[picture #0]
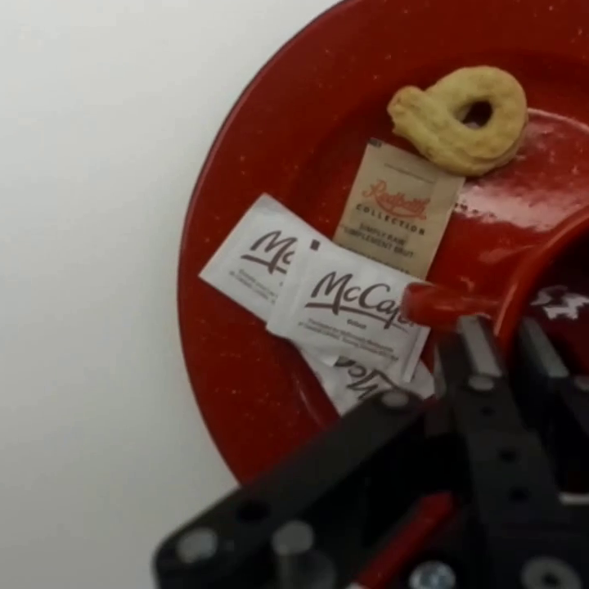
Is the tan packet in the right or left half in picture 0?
Right

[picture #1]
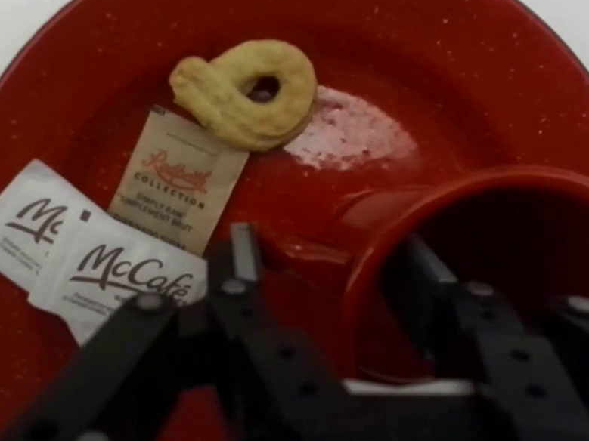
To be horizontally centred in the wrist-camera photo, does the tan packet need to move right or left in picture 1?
Right

